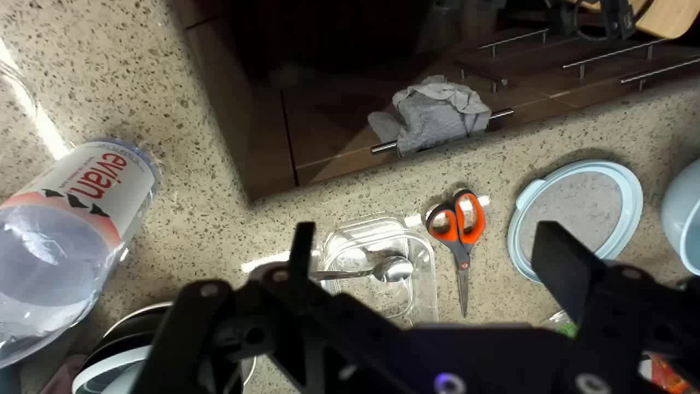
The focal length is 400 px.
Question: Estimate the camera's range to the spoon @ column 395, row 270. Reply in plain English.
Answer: The spoon @ column 395, row 270 is at a depth of 487 millimeters.

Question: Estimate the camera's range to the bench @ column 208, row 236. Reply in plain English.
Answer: The bench @ column 208, row 236 is at a depth of 440 millimeters.

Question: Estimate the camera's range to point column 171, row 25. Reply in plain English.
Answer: Point column 171, row 25 is at a depth of 342 millimeters.

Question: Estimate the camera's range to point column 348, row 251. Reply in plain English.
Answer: Point column 348, row 251 is at a depth of 478 millimeters.

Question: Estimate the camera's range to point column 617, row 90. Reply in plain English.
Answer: Point column 617, row 90 is at a depth of 506 millimeters.

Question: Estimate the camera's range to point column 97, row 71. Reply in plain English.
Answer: Point column 97, row 71 is at a depth of 343 millimeters.

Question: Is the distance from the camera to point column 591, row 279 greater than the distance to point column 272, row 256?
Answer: No

